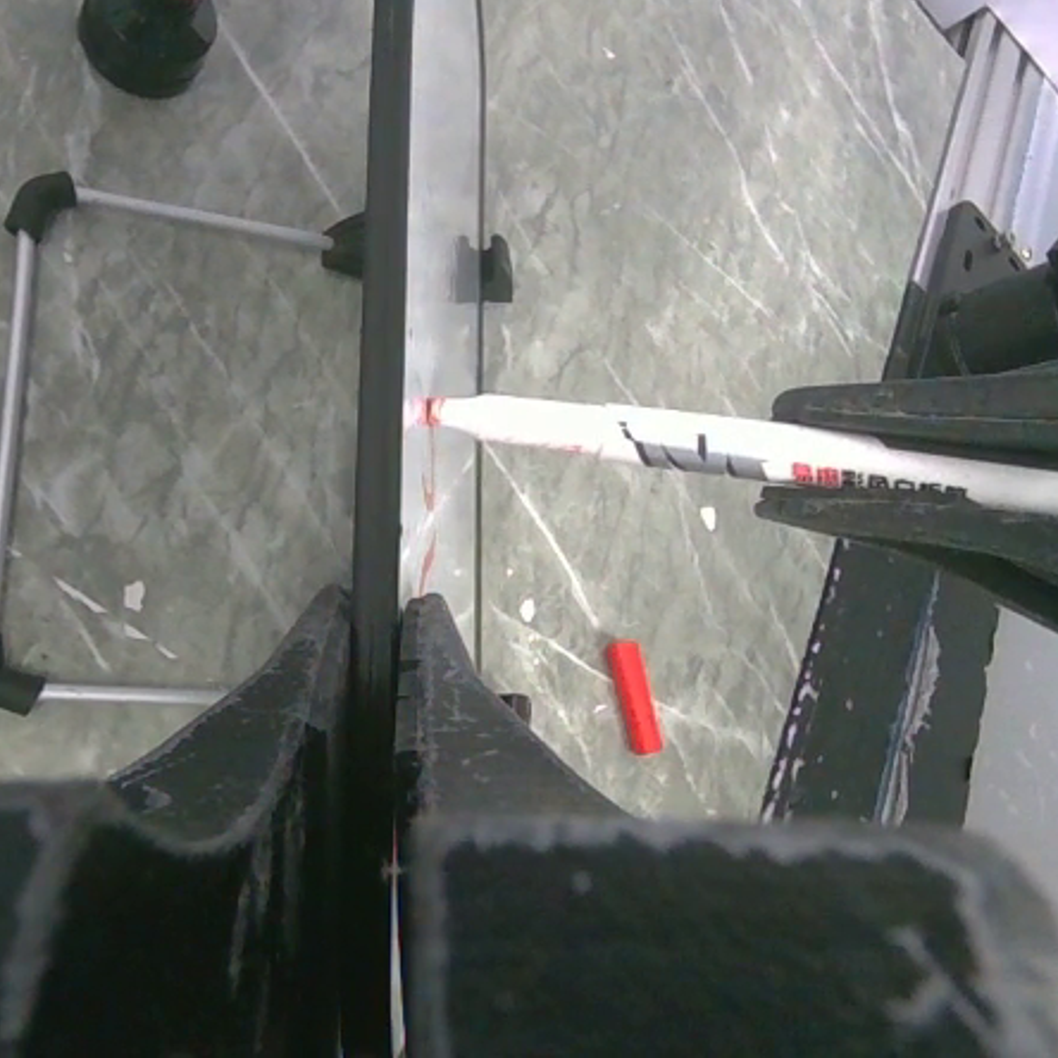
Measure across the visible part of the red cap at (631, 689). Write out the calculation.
Real size: about 4.3 cm
Edge pixels: (620, 641), (648, 754)
Apparent size = sqrt((648 - 620)^2 + (754 - 641)^2) = 116 px
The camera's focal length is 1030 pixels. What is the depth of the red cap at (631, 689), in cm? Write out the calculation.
Depth = focal length * real size / apparent size = 1030 * 4.3 / 116 = 38.2 cm
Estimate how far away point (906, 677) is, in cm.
47.1
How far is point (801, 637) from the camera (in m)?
0.444
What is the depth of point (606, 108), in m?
0.457
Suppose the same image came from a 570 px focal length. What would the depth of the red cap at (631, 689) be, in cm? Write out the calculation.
Depth = focal length * real size / apparent size = 570 * 4.3 / 116 = 21.1 cm
